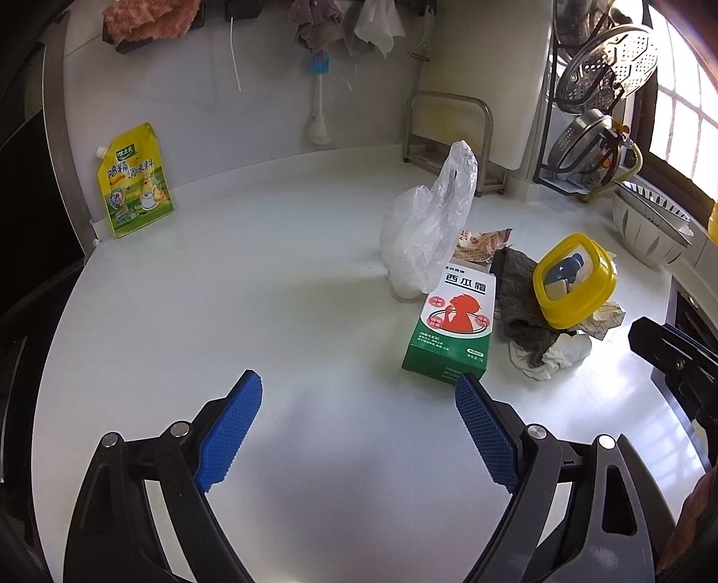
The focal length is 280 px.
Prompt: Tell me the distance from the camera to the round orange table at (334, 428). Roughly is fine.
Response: can't see any round orange table

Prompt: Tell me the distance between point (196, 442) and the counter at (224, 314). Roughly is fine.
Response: ~16 centimeters

